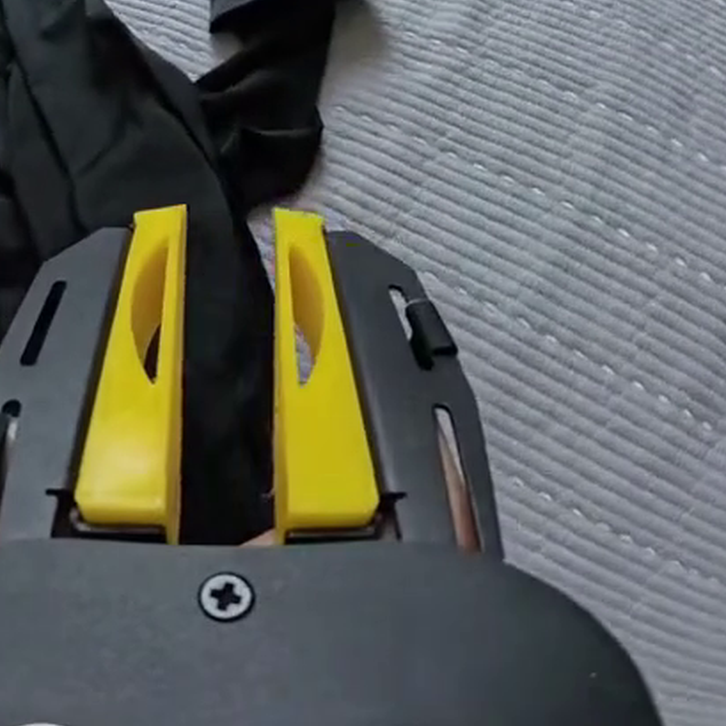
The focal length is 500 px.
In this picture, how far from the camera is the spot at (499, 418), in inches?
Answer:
It's about 9.6 in away.
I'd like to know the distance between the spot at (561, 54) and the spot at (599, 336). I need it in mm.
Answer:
It's about 160 mm.
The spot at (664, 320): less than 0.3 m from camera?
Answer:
yes
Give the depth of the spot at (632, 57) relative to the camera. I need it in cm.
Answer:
I'd estimate 24.5 cm.
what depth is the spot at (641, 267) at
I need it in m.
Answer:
It's roughly 0.242 m from the lens.
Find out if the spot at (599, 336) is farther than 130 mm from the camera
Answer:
yes
